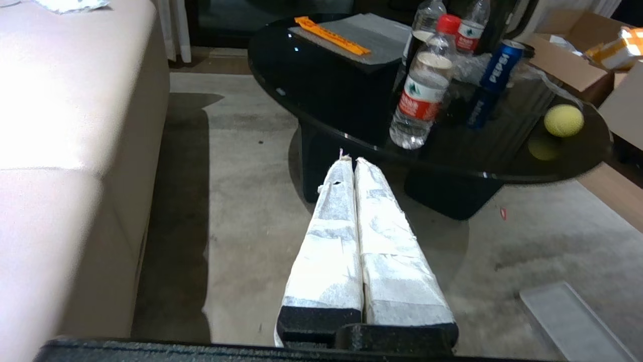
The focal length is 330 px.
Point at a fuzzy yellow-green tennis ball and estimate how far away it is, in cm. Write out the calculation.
Location: (563, 117)
Opposite edges: (564, 104), (564, 137)
Size in pixels = 137 - 104 = 33 px
Actual size ≈ 6.7 cm
Depth = focal length * actual size / size in pixels = 330 * 6.7 / 33 = 67.0 cm
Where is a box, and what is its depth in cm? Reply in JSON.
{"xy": [579, 25], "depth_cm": 200.2}
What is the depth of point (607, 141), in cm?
72.4
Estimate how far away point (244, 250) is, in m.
0.884
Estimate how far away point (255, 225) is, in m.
0.951
